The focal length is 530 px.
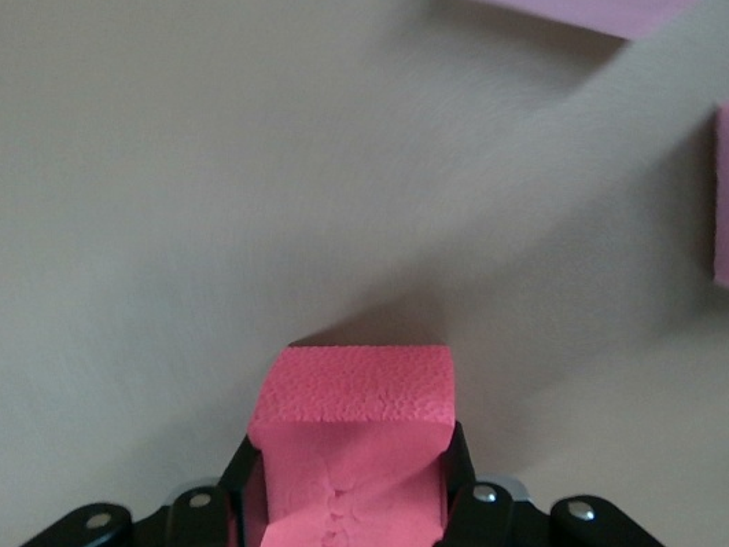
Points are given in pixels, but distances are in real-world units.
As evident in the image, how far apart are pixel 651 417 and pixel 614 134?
101mm

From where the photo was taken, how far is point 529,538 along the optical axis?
0.352 feet

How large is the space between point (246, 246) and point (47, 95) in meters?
0.09

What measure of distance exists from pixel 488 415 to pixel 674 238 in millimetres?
90

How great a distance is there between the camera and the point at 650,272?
0.18 metres

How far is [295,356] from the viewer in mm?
178

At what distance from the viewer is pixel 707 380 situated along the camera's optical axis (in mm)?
182

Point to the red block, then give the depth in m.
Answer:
(352,430), 0.140 m

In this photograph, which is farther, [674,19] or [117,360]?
[117,360]

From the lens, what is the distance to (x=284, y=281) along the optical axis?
0.19 meters

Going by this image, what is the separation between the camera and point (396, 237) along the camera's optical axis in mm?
186

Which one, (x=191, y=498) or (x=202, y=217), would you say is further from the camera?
(x=202, y=217)

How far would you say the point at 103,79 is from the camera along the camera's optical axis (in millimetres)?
188

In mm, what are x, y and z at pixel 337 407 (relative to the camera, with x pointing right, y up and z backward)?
(-7, -36, -146)

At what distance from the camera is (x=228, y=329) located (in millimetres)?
199

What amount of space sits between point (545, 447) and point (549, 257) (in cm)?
7.0

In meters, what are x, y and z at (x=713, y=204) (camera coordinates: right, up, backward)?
(0.118, 0.023, -0.172)

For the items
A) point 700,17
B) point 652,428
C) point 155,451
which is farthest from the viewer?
point 155,451
